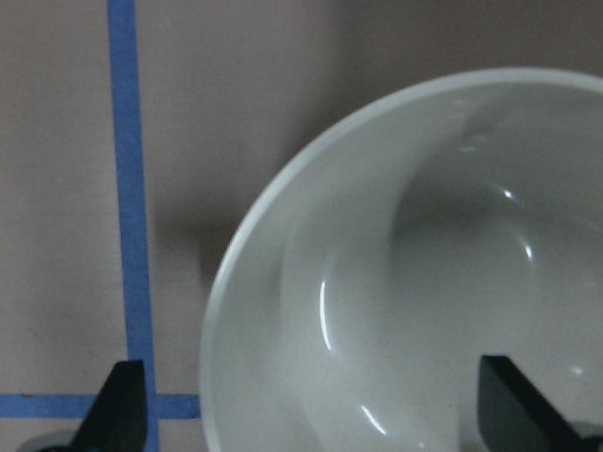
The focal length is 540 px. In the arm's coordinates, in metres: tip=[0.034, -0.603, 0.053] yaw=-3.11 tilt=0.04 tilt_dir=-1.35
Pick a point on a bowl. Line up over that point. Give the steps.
Bowl: pixel (454, 226)
Spot straight below the gripper: (301, 324)
Gap right in the image ~ 0.055 m
Gap up in the image ~ 0.035 m
Image right, in the arm's axes = (cos(yaw), sin(yaw)) = (cos(-3.11), sin(-3.11)) = (-1.000, -0.032)
Image up, in the arm's axes = (-sin(yaw), cos(yaw)) = (0.032, -1.000)
Move = gap right * image right + gap up * image up = 0.055 * (-1.000, -0.032) + 0.035 * (0.032, -1.000) = (-0.054, -0.037) m
New position = tip + move = (0.034, -0.603) + (-0.054, -0.037) = (-0.020, -0.640) m
Length of the move = sqrt((-0.054)**2 + (-0.037)**2) = 0.065 m
Lined up to begin with (within 0.02 m)? 0.065 >= 0.02, so no
